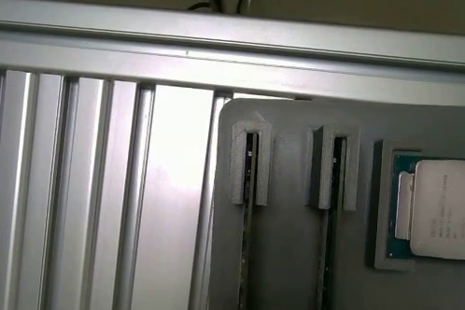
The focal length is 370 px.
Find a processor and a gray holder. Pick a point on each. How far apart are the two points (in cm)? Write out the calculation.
Processor: pixel (457, 209), depth ≈ 15.3 cm
Gray holder: pixel (288, 276), depth ≈ 17.0 cm
Gap in the image plane ≈ 7.4 cm
Depth gap = 17.0 - 15.3 = 1.7 cm
Straight-line distance = √(gap in the image plane² + depth gap²) = √(7.4² + 1.7²) = 7.6 cm
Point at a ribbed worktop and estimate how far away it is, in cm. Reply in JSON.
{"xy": [55, 229], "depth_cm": 19.1}
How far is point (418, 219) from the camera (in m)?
0.155
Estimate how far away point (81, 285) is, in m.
0.190
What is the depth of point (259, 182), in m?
0.163
